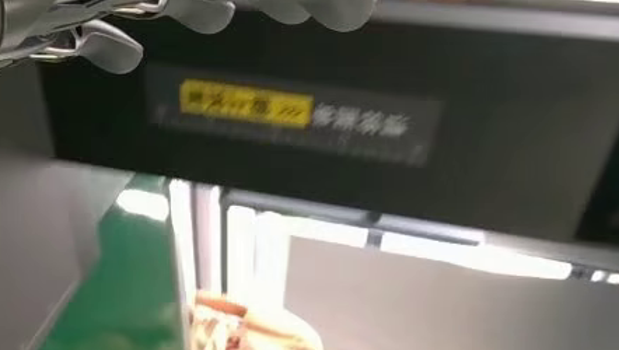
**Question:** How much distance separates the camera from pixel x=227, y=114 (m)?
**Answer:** Pixel x=227, y=114 sits about 0.363 m away.

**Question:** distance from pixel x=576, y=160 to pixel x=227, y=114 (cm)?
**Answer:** My estimate is 19.0 cm.

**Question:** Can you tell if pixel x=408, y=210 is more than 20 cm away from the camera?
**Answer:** Yes

